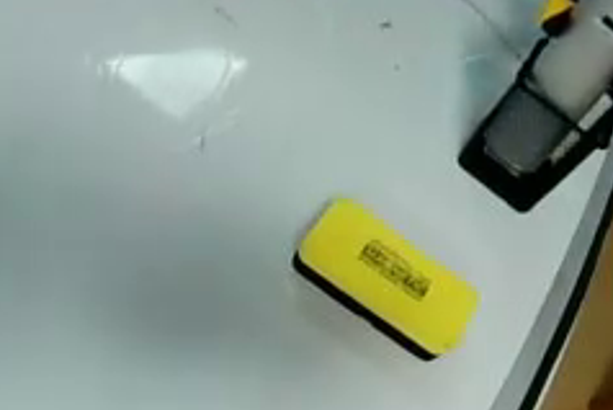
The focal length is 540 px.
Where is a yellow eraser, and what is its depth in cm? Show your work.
Location: (421, 302)
Edges: (314, 227), (462, 335)
Span in pixels = sqrt((462 - 314)^2 + (335 - 227)^2) = 183 px
Real span ≈ 10.9 cm
Depth = focal length * real span / span in pixels = 540 * 10.9 / 183 = 32.2 cm
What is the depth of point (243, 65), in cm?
39.6
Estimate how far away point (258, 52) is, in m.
0.41
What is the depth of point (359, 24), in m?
0.46
